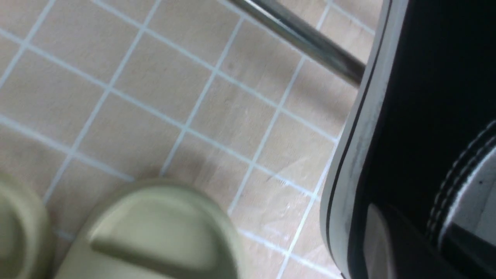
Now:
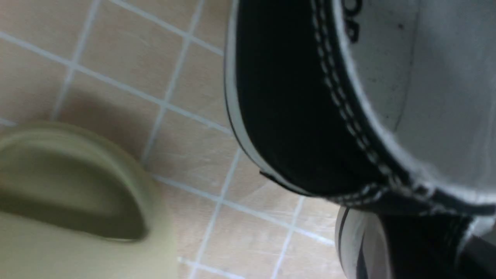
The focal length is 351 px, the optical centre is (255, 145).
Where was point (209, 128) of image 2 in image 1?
[286, 187]
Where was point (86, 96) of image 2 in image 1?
[190, 152]
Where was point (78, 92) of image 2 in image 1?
[184, 148]
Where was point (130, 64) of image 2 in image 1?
[229, 128]
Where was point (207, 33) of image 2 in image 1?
[293, 106]
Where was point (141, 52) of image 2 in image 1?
[239, 118]
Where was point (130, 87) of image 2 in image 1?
[226, 147]
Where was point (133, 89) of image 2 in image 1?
[228, 149]
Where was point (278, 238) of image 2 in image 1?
out of view
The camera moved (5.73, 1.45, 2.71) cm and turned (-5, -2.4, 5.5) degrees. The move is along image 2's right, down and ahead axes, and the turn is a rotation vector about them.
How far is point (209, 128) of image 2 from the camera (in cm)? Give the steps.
In image 1: (286, 187)
Lens distortion: small
Corrected for the turn = (286, 187) rotated by (5, 2.4, -5.5) degrees = (303, 152)
Parallax in x = 303 - 209 = 94 px
Pixels from centre = 303 - 255 = 48 px
Depth = (focal length * move right - pixels from centre * move ahead) / parallax = (351 * 5.73 - 48 * 2.71) / 94 = (2011.23 - 130.08) / 94 = 1881.15 / 94 = 20.0 cm
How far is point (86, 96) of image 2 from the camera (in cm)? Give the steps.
In image 1: (190, 152)
Lens distortion: small
Corrected for the turn = (190, 152) rotated by (5, 2.4, -5.5) degrees = (205, 127)
Parallax in x = 205 - 86 = 119 px
Pixels from centre = 205 - 255 = -50 px
Depth = (focal length * move right - pixels from centre * move ahead) / parallax = (351 * 5.73 - (-50) * 2.71) / 119 = (2011.23 - (-135.5)) / 119 = 2146.73 / 119 = 18.0 cm
